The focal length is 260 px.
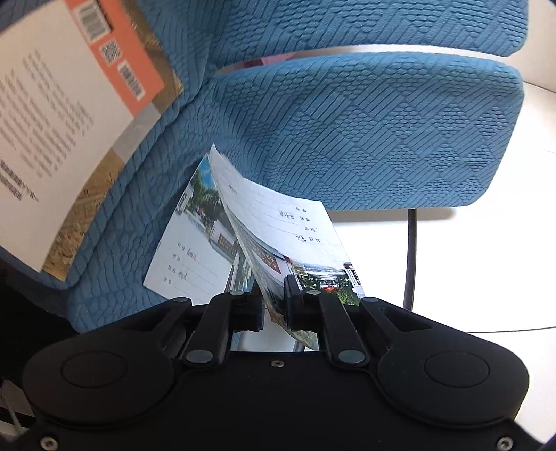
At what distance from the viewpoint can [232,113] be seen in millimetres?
402

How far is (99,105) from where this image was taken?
0.157 meters

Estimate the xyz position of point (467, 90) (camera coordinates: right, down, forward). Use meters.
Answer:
(0.295, -0.197, 0.283)

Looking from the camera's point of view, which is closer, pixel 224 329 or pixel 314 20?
pixel 224 329

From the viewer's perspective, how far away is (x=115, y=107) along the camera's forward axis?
173 mm

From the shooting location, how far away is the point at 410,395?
4.0 cm

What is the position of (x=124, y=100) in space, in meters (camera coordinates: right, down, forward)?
(-0.134, -0.102, 0.181)

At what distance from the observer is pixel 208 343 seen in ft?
0.206

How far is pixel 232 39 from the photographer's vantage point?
0.319 m

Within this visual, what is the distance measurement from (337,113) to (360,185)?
7.08 inches

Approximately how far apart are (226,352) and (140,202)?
241mm

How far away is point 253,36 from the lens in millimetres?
316

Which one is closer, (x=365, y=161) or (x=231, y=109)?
(x=231, y=109)

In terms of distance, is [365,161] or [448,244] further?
[448,244]

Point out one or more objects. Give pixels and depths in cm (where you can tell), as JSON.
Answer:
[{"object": "blue textured sofa seat", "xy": [348, 139], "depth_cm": 42.5}, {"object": "orange barcode panel", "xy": [123, 65], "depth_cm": 16.8}, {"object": "top booklet", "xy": [278, 221]}]

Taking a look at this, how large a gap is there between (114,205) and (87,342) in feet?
0.672

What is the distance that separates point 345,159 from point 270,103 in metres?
0.176

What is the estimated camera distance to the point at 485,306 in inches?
17.77
